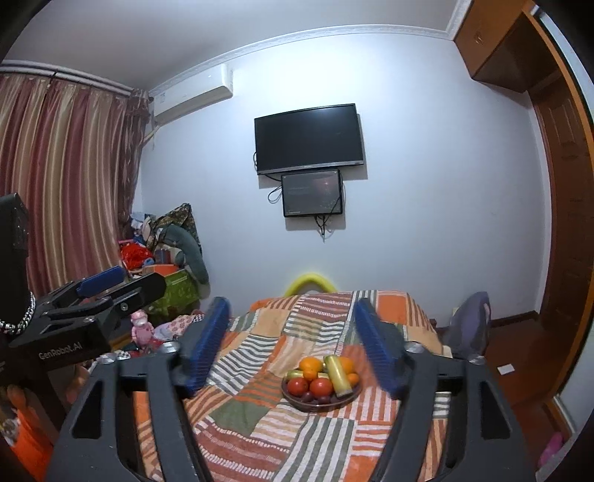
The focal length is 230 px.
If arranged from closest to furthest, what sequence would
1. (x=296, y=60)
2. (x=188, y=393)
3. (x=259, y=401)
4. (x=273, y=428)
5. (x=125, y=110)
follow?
(x=188, y=393) → (x=273, y=428) → (x=259, y=401) → (x=296, y=60) → (x=125, y=110)

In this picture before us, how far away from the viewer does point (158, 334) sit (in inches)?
40.41

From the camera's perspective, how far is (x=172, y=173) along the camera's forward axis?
182.9cm

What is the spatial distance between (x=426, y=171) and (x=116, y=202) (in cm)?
253.1

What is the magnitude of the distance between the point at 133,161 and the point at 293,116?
1594 millimetres

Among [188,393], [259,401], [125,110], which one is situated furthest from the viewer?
[125,110]

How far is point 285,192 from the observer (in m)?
1.491

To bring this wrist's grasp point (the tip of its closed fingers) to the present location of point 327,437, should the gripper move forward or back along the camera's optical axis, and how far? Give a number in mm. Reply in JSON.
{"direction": "forward", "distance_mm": 181}

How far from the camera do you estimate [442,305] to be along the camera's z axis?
1.375 metres

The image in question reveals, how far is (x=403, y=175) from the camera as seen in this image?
1335 millimetres

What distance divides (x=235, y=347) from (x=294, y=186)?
1093 mm

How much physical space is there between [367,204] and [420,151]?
547 millimetres

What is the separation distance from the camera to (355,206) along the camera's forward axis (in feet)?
4.789

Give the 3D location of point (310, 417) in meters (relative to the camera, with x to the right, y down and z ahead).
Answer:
(0.042, 0.356, 0.377)

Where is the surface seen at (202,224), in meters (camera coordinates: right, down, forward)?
(-0.724, -0.175, 1.801)

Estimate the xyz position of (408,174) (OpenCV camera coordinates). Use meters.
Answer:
(0.784, -0.475, 1.324)

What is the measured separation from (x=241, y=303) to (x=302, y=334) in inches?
47.15

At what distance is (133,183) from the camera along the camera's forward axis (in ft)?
5.947

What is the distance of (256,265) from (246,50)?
188.9 centimetres

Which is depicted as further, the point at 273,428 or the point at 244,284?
the point at 244,284

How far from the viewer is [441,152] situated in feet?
4.025

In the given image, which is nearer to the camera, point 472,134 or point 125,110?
point 472,134

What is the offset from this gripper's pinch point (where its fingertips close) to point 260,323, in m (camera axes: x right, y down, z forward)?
(-0.108, 0.244, 0.658)

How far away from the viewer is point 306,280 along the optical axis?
1.602 m

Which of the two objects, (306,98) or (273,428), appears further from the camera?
(306,98)

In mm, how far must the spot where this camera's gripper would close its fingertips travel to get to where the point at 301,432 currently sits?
380

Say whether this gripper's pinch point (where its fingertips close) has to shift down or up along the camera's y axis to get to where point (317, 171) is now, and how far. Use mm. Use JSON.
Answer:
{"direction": "up", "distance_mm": 525}
